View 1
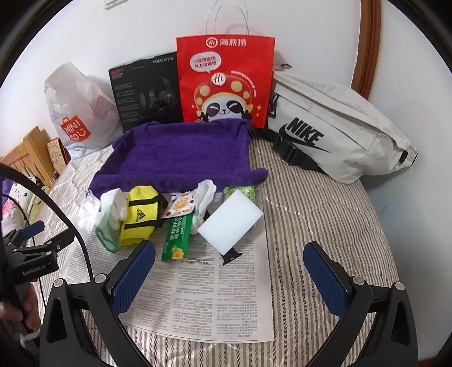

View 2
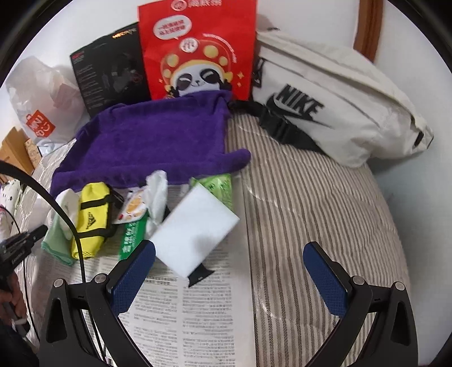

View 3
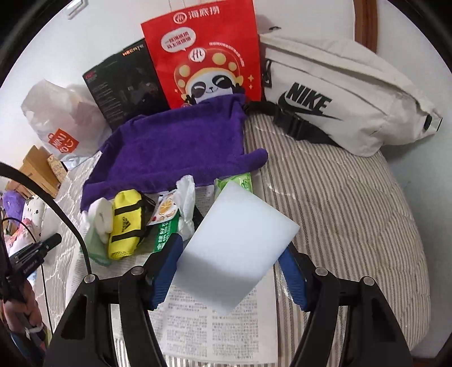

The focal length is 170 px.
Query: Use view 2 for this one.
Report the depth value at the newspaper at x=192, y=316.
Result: 0.142 metres
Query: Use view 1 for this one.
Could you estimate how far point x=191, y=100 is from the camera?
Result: 0.400 metres
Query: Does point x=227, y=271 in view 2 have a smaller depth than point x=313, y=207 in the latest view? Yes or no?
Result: Yes
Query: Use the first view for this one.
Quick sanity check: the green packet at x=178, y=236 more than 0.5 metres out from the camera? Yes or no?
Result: No
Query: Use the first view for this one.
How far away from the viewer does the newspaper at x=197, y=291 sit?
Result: 0.205 metres
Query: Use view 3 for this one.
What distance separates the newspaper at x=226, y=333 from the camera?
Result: 0.147 metres
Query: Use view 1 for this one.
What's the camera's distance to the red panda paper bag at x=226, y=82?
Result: 0.361 metres
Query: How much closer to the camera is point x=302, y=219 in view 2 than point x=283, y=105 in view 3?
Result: 0.100 metres
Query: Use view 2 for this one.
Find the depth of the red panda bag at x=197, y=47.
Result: 0.248 metres
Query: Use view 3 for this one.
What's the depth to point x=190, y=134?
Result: 0.351 metres
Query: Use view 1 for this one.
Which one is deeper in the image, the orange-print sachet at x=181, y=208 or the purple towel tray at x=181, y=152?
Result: The purple towel tray
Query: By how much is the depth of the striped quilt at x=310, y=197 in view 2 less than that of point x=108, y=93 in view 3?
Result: 0.085 metres
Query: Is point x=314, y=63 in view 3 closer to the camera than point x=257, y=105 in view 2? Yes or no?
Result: Yes
